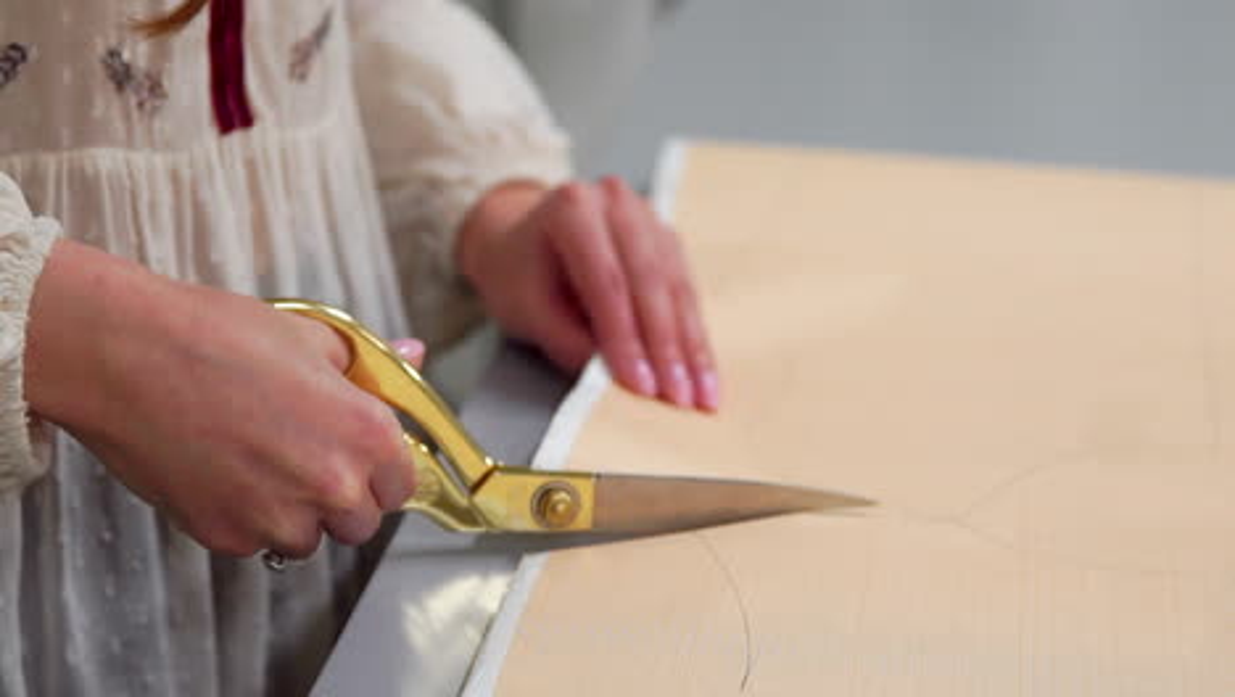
(1) how long the gold-handled scissors is? (in metres) Roughly is fine.
Solution: 0.23
